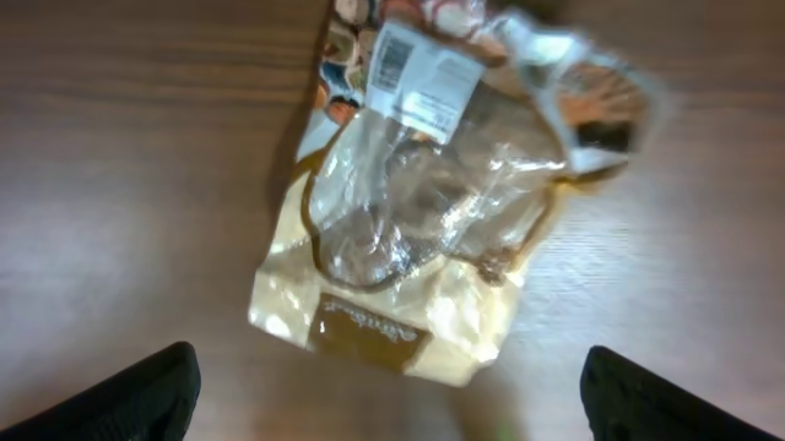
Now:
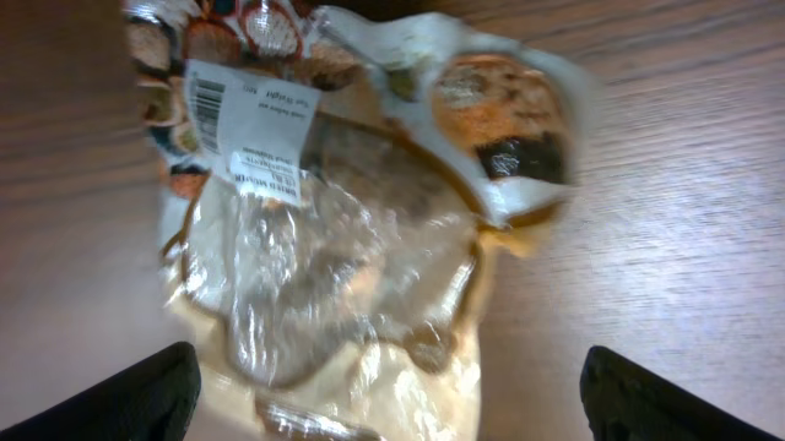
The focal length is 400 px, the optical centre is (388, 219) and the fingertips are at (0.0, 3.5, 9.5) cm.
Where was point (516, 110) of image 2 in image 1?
[607, 106]
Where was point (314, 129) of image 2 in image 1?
[476, 90]
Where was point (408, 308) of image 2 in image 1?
[491, 232]
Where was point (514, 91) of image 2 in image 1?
[609, 94]
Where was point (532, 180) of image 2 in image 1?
[606, 150]
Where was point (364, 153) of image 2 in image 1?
[506, 113]
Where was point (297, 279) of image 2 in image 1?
[415, 200]
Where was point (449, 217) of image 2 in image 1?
[546, 167]
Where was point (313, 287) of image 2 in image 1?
[429, 206]
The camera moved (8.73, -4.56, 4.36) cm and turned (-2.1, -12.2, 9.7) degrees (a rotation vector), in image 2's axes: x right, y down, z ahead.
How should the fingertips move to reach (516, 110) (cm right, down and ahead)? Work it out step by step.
In image 1: (607, 106)
Lens distortion: small
Corrected for the turn = (607, 106) rotated by (2.1, 12.2, -9.7) degrees = (709, 22)
Disparity in x = 709 - 516 = 193 px
Pixels from centre = 709 - 388 = 321 px
Depth = (focal length * move right - pixels from centre * move ahead) / disparity = (400 * 8.73 - 321 * 4.36) / 193 = (3492 - 1399.56) / 193 = 2092.44 / 193 = 10.8 cm
Right of the camera = (x - centre x) * depth / focal length = (516 - 388) * 10.8 / 400 = 3.5 cm
Down from the camera = (y - centre y) * depth / focal length = (110 - 219) * 10.8 / 400 = -2.9 cm
Offset = (right, down, depth) - fingertips = (3.5, -2.9, 10.8) - (0.0, 3.5, 9.5) = (3.5, -6.4, 1.3) cm
Between the fingers? no
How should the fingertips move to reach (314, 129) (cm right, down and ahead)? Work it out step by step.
In image 1: (476, 90)
Lens distortion: small
Corrected for the turn = (476, 90) rotated by (2.1, 12.2, -9.7) degrees = (546, 42)
Disparity in x = 546 - 314 = 232 px
Pixels from centre = 546 - 388 = 158 px
Depth = (focal length * move right - pixels from centre * move ahead) / disparity = (400 * 8.73 - 158 * 4.36) / 232 = (3492 - 688.88) / 232 = 2803.12 / 232 = 12.1 cm
Right of the camera = (x - centre x) * depth / focal length = (314 - 388) * 12.1 / 400 = -2.2 cm
Down from the camera = (y - centre y) * depth / focal length = (129 - 219) * 12.1 / 400 = -2.7 cm
Offset = (right, down, depth) - fingertips = (-2.2, -2.7, 12.1) - (0.0, 3.5, 9.5) = (-2.2, -6.2, 2.6) cm
Between the fingers? no
